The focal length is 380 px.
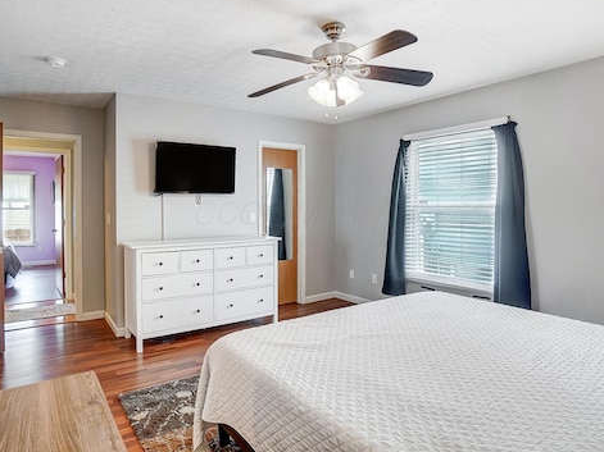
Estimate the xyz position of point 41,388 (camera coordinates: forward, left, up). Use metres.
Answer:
(1.01, 0.71, -0.44)

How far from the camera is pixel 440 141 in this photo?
13.0 feet

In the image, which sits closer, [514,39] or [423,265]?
[514,39]

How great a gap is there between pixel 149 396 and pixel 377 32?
9.19 ft

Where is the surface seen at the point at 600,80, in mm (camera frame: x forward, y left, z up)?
(2884, -2148, 1062)

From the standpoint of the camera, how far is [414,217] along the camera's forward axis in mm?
4253

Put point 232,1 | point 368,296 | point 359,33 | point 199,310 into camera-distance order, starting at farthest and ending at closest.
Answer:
point 368,296, point 199,310, point 359,33, point 232,1

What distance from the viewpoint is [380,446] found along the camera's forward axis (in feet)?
3.69

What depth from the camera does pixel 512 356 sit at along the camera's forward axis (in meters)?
1.80

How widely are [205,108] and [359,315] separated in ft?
9.23

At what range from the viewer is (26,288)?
18.4ft

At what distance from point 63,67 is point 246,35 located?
1.57 meters

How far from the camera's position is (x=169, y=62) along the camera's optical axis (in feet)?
9.10

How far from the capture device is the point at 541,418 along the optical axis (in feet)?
4.26

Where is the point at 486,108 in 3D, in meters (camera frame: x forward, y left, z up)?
(3.56, -1.66, 1.08)

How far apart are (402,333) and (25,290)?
5.85m

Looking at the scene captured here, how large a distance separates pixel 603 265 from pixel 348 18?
8.34 feet

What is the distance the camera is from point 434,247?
409 centimetres

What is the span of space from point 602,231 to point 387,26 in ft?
7.10

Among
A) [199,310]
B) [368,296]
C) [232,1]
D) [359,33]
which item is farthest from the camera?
[368,296]

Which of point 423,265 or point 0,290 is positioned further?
point 423,265

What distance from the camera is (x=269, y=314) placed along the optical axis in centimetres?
413

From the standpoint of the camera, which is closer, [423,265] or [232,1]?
[232,1]
